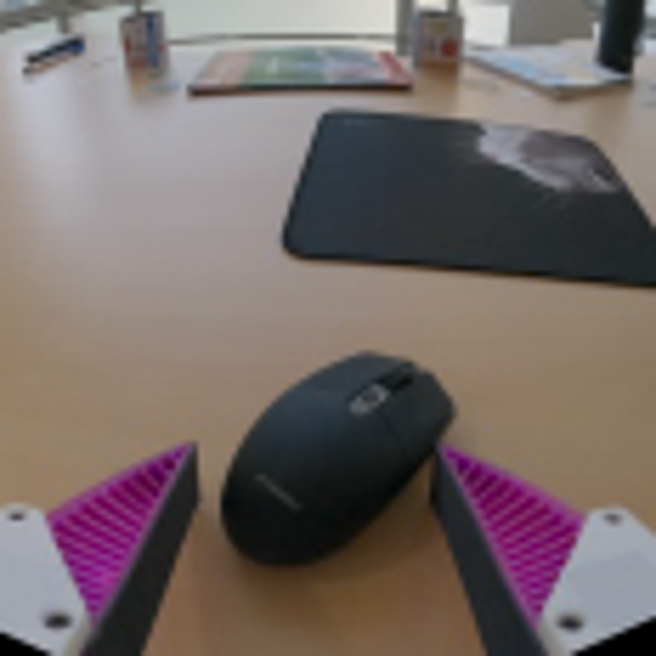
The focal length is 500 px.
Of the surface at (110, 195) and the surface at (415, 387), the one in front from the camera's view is the surface at (415, 387).
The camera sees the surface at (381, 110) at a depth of 0.493 meters.
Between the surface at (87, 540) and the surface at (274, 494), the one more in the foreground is the surface at (87, 540).
